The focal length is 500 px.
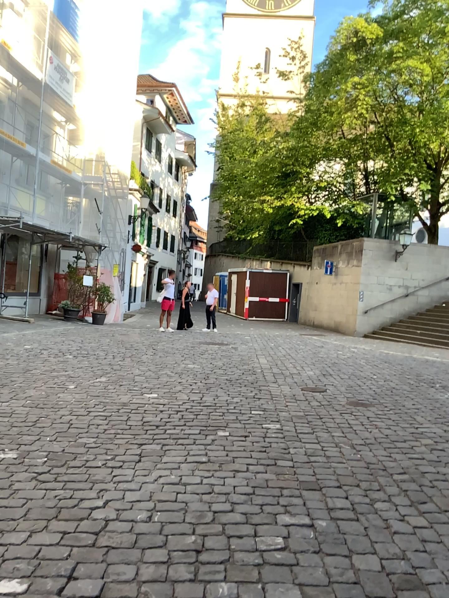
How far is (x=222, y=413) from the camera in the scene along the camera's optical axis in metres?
4.97

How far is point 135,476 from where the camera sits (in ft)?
10.8

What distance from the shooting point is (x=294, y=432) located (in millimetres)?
4469

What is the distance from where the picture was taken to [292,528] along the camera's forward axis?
2670 mm

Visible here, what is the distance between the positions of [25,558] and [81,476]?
97 cm

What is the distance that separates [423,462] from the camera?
385 cm

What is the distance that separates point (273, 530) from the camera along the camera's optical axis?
263 cm

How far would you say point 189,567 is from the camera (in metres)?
2.25

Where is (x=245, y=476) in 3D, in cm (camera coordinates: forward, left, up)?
(337, -15, -125)

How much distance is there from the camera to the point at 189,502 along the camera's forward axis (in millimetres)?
2922

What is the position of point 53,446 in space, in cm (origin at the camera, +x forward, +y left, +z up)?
(382, 130, -118)

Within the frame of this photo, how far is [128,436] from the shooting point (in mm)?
4137

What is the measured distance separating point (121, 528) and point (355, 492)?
1.51 meters

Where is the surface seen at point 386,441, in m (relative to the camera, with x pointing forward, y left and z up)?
(4.34, -1.41, -1.30)
